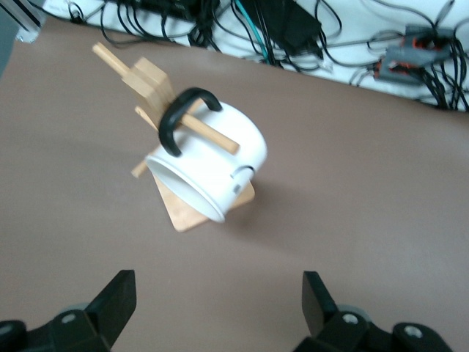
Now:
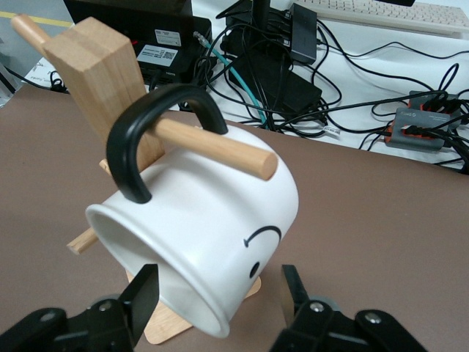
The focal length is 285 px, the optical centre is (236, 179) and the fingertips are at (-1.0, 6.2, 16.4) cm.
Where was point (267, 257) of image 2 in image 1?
[245, 181]
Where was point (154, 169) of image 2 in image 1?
[180, 136]
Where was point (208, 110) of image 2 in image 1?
[211, 102]
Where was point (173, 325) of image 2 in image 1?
[192, 218]
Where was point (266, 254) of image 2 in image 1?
[244, 180]
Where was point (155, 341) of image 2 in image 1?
[180, 230]
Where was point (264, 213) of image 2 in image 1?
[242, 159]
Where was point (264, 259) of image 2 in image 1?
[243, 183]
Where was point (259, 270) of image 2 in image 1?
[241, 189]
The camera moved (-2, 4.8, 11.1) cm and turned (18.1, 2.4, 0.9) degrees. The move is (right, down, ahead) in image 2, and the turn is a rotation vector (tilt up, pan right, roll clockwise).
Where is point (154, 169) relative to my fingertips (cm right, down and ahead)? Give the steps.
Match in image 1: (180, 136)
Lens distortion: small
With the camera's turn undone = (180, 136) rotated by (-18.1, -2.4, -0.9) degrees = (167, 228)
Shift in y = 228 - 169 = 59 px
Pixels from centre = 228 - 179 = 49 px
Depth = (focal length · move down - pixels from centre · move ahead) / shift = (285 · 4.8 - 49 · 11.1) / 59 = (1368 - 543.9) / 59 = 824.1 / 59 = 14.0 cm
Right of the camera = (x - centre x) · depth / focal length = (154 - 236) · 14.0 / 285 = -4.0 cm
Down from the camera = (y - centre y) · depth / focal length = (169 - 179) · 14.0 / 285 = -0.5 cm
Offset = (right, down, depth) - fingertips = (-4.0, -0.5, 14.0) - (-1.0, 6.2, 16.4) = (-3.0, -6.7, -2.4) cm
Between the fingers? no
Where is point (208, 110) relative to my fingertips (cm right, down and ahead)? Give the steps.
Match in image 1: (211, 102)
Lens distortion: small
With the camera's turn undone = (211, 102) rotated by (-18.1, -2.4, -0.9) degrees = (199, 194)
Shift in y = 194 - 110 = 84 px
Pixels from centre = 194 - 179 = 15 px
Depth = (focal length · move down - pixels from centre · move ahead) / shift = (285 · 4.8 - 15 · 11.1) / 84 = (1368 - 166.5) / 84 = 1201.5 / 84 = 14.3 cm
Right of the camera = (x - centre x) · depth / focal length = (208 - 236) · 14.3 / 285 = -1.4 cm
Down from the camera = (y - centre y) · depth / focal length = (110 - 179) · 14.3 / 285 = -3.5 cm
Offset = (right, down, depth) - fingertips = (-1.4, -3.5, 14.3) - (-1.0, 6.2, 16.4) = (-0.4, -9.7, -2.1) cm
Between the fingers? no
